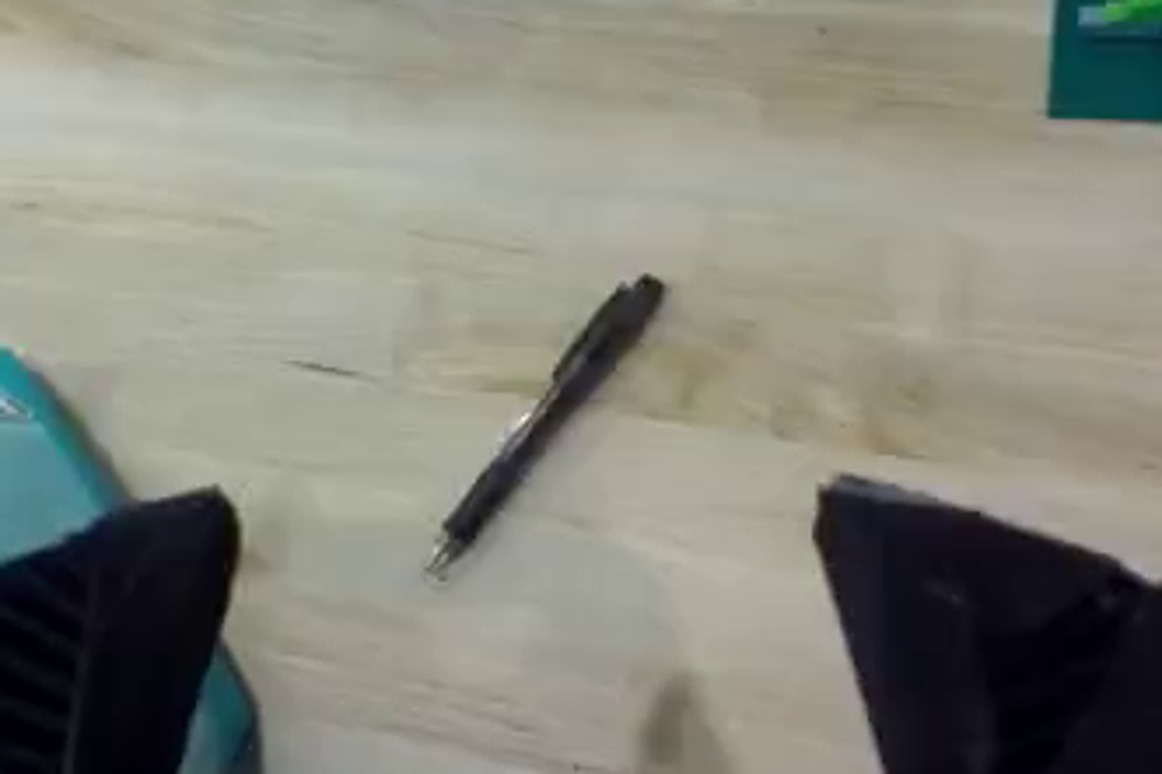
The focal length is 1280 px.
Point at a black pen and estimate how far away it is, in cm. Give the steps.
Position in the image: (610, 337)
Edges: (434, 550), (656, 279)
Apparent size = √((656 − 434)² + (550 − 279)²) = 350 px
Physical size ≈ 13.5 cm
Depth = focal length × physical size / apparent size = 1280 × 13.5 / 350 = 49.4 cm
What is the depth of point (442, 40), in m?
0.566
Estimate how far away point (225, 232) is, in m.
0.559
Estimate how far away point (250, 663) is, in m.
0.494
